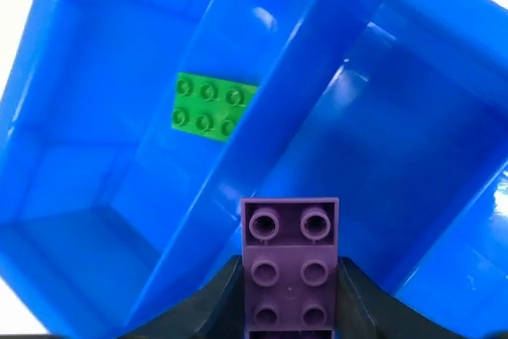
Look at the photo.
**After a horizontal flip of the image, would the green lego at (211,105) sit on the right side of the purple lego at (288,233)?**
yes

**From the camera's view, the space between the purple lego at (288,233) and the green lego at (211,105) lies on which side of the purple lego at (288,233), right or left?**
left

**Using top-left origin pixel coordinates, which of the purple lego at (288,233) or the green lego at (211,105) has the maximum vertical coordinate?**
the purple lego

**In a depth map from this camera where larger values mean farther, would the green lego at (211,105) have a smaller value than the purple lego at (288,233)?**
no

**If the camera's view of one object were obstructed by the other after lining them up, which would be doing the obstructing, the green lego at (211,105) or the purple lego at (288,233)?**
the purple lego

